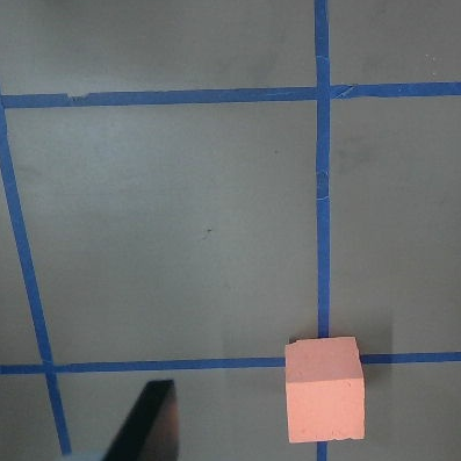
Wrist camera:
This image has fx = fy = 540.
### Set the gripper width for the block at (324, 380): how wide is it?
Something like 2.4 in.

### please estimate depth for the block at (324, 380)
About 16.4 in.

